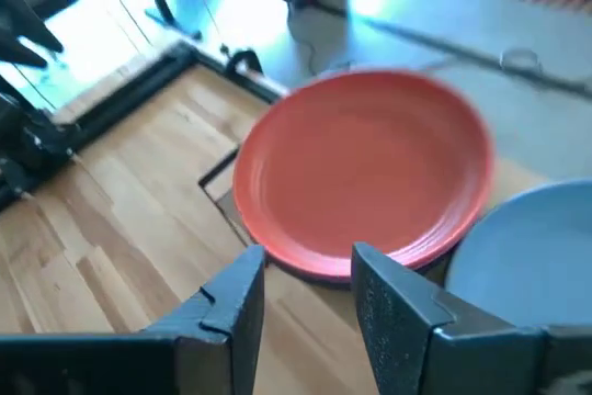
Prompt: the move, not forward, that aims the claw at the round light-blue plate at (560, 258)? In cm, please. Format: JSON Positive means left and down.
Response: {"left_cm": -17.9, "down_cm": 6.3}

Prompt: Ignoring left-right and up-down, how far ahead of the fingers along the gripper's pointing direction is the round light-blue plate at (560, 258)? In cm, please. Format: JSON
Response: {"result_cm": 10.9}

